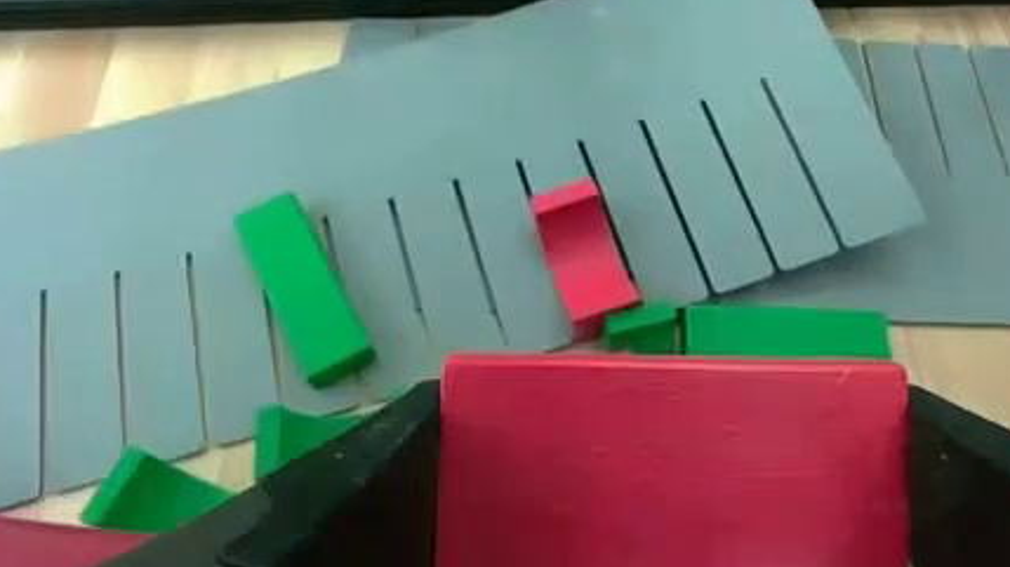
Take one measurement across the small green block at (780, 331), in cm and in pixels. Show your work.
True span ≈ 8.9 cm
Edge pixels: (685, 330), (886, 334)
Apparent span = √((886 - 685)² + (334 - 330)²) = 201 px
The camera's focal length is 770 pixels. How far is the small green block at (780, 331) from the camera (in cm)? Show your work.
Distance from the camera = focal length · true span / apparent span = 770 · 8.9 / 201 = 34.1 cm
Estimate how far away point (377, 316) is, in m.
0.345
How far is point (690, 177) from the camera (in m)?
0.367
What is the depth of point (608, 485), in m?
0.101
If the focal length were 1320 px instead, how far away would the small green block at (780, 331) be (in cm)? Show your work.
Distance from the camera = focal length · true span / apparent span = 1320 · 8.9 / 201 = 58.4 cm
